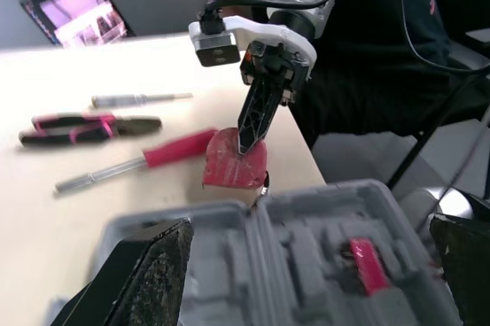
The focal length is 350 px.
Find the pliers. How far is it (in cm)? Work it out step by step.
Pixel: (55, 130)
Endpoints: (28, 131), (161, 124)
Apparent size = √((161 - 28)² + (131 - 124)²) = 133 px
Actual size ≈ 16.5 cm
Distance from the camera = focal length · actual size / apparent size = 350 · 16.5 / 133 = 43.4 cm
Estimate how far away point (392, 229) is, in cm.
28.4
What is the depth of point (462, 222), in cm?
8.9
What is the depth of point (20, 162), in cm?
36.7
